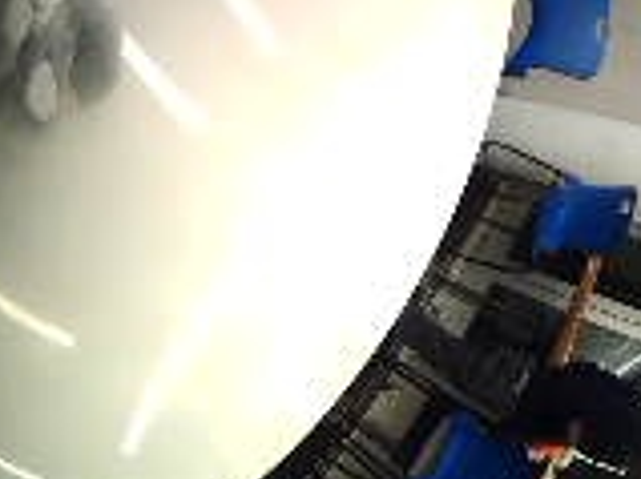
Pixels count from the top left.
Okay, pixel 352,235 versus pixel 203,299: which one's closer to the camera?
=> pixel 203,299
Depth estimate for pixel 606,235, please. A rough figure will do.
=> 0.88m
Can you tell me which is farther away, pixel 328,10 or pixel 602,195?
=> pixel 602,195
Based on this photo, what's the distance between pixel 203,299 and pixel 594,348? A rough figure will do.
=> 2.97m
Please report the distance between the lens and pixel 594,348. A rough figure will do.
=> 1.81m
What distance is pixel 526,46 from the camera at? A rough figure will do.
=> 0.80m
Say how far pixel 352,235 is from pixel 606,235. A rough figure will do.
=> 1.28m
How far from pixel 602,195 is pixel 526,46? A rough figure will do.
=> 0.82m
